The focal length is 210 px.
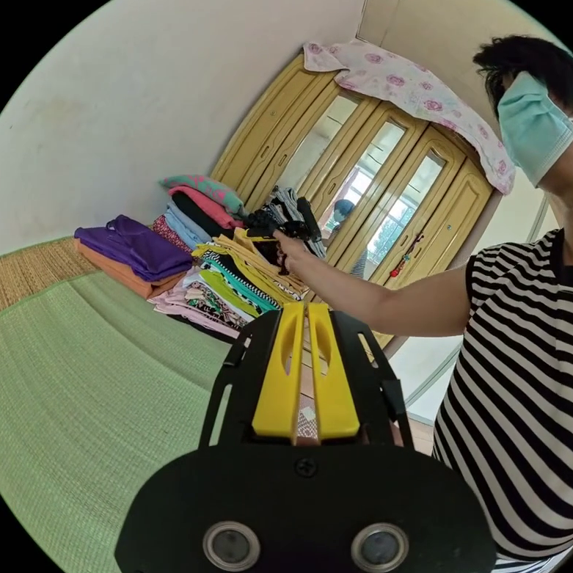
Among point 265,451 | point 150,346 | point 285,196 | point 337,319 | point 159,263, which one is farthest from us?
point 285,196

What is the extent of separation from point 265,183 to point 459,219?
1.44 m

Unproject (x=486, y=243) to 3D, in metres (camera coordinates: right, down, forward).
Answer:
(1.510, -0.386, 1.104)

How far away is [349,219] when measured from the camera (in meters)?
1.35

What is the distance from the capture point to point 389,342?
147.6cm

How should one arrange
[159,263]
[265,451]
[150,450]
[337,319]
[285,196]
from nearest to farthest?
[265,451], [337,319], [150,450], [159,263], [285,196]

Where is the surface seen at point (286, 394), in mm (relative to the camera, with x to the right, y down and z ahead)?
(-1, 39, 69)

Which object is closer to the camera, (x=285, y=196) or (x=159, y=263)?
(x=159, y=263)

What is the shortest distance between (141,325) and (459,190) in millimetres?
1984

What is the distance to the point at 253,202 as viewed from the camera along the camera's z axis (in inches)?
52.84

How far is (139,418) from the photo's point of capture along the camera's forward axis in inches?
11.28

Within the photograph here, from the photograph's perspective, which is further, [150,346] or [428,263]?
[428,263]

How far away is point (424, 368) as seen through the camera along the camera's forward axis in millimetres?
1559

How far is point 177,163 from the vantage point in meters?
1.00

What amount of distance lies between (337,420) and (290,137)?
1.53m

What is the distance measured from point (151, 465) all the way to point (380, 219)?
160.6 centimetres

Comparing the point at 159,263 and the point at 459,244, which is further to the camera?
the point at 459,244

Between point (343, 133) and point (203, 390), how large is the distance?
1.59 m

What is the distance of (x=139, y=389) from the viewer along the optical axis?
34.9cm

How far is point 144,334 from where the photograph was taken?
0.49 m

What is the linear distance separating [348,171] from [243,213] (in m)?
0.76

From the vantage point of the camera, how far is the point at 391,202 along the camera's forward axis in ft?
4.17

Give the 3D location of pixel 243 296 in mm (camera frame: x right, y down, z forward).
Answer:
(-139, 31, 657)
